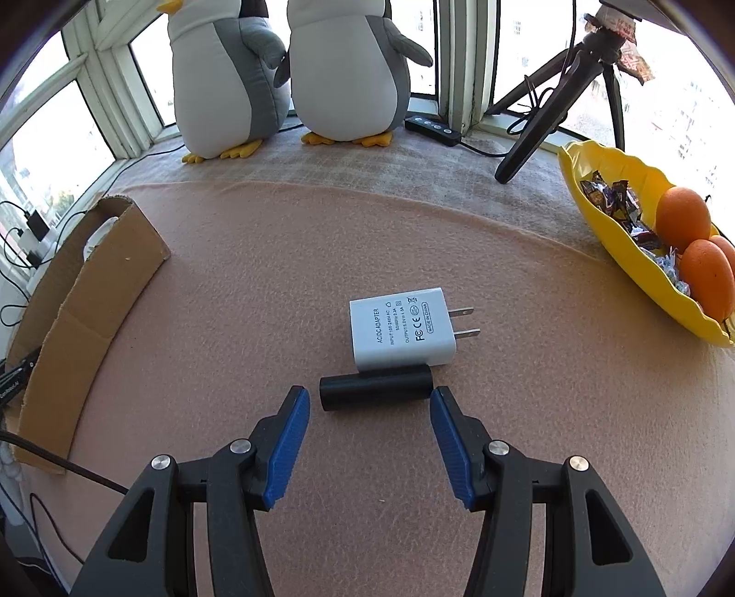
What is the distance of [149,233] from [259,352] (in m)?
0.15

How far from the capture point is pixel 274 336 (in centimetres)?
15.8

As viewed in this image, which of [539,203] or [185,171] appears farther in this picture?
[185,171]

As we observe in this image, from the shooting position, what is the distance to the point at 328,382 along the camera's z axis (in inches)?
5.01

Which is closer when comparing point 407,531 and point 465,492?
point 465,492

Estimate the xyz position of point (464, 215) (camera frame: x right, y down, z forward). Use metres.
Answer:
(0.070, -0.076, 0.191)

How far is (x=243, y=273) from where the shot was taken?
184 millimetres

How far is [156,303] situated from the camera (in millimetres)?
182

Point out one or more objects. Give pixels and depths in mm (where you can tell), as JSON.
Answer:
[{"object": "black cylinder", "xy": [375, 394], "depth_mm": 124}, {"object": "tripod", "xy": [551, 106]}, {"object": "white AC adapter", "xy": [402, 332], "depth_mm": 127}, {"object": "yellow bowl", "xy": [611, 239]}]

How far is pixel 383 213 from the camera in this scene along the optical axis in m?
0.20

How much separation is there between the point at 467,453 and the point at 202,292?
19.4cm

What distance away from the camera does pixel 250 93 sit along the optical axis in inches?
8.96

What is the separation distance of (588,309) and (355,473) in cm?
17.2

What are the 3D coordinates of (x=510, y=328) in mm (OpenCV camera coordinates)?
(80, 5, 146)

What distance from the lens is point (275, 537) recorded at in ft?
0.34

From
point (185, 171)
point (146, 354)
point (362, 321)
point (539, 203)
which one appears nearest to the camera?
point (362, 321)

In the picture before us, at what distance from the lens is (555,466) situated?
6.8 centimetres

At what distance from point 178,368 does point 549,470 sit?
201 millimetres
